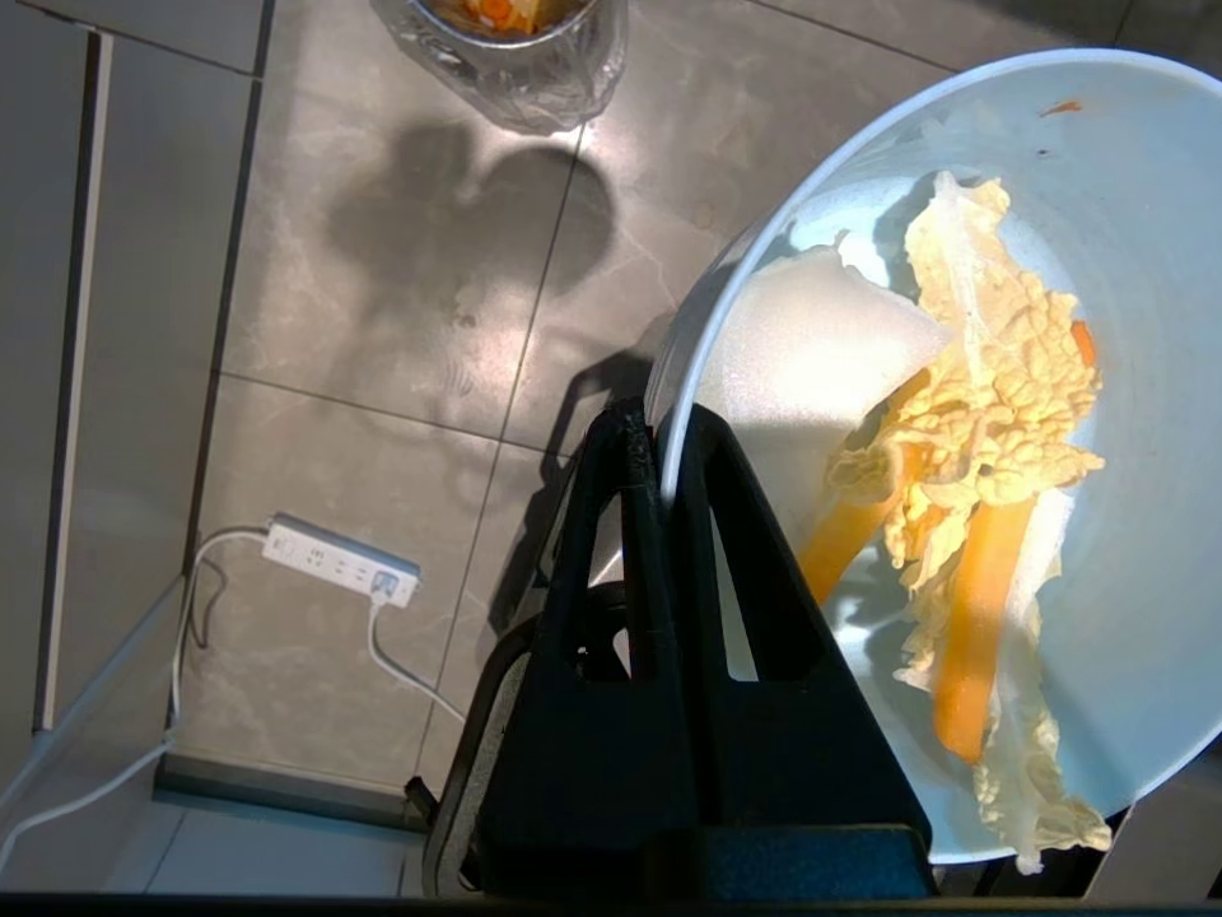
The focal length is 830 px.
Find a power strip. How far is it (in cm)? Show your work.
Location: (306, 549)
Endpoints: (268, 533), (416, 588)
Apparent size = sqrt((416 - 268)^2 + (588 - 533)^2) = 158 px
True size ≈ 21.6 cm
Distance = focal length * true size / apparent size = 830 * 21.6 / 158 = 113.5 cm
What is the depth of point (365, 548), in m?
1.182
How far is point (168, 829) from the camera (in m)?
1.182
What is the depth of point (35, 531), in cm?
64.0
